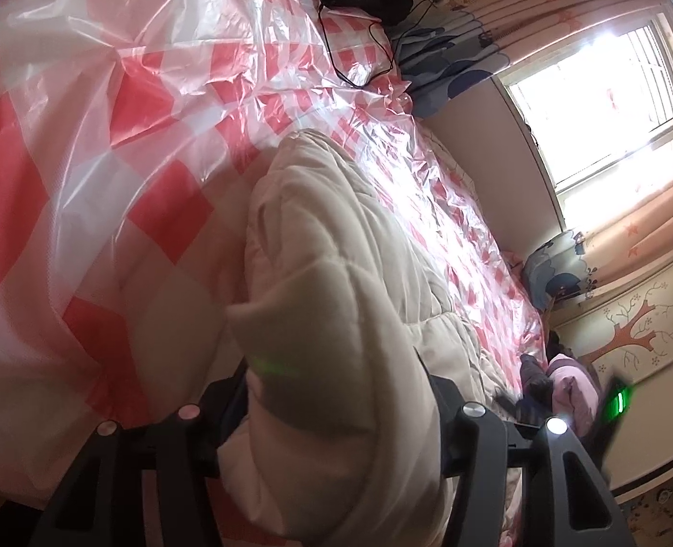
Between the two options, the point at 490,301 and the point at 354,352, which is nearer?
the point at 354,352

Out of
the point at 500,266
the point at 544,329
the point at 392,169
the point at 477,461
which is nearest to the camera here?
the point at 477,461

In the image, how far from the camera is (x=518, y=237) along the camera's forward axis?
1.365 metres

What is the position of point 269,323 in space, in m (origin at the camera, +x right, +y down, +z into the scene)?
(-0.018, 0.013, 0.076)

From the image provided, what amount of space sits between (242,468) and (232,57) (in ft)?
0.940

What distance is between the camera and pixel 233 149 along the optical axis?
8.21 inches

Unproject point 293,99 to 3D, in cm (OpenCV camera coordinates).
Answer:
(-5.7, -23.8, 35.1)

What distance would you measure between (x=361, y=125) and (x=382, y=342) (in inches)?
23.38

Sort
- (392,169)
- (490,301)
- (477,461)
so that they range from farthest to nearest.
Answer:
(490,301) > (392,169) > (477,461)

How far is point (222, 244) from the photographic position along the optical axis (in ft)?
0.556

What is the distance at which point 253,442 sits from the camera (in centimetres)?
7.0

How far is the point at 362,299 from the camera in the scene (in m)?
0.079

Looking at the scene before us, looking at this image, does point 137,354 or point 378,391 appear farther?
point 137,354

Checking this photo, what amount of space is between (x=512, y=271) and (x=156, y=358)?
170.2 centimetres

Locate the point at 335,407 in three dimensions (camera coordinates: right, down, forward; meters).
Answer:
(0.000, 0.034, 0.069)

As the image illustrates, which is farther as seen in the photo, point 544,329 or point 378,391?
point 544,329

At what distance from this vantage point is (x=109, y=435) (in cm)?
5.5

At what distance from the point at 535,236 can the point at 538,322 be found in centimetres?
48.0

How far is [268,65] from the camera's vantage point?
279mm

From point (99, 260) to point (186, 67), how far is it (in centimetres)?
14.9

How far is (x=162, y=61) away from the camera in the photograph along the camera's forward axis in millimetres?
122

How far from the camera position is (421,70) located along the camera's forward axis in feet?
3.019

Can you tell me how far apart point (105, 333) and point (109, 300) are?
0.55 inches
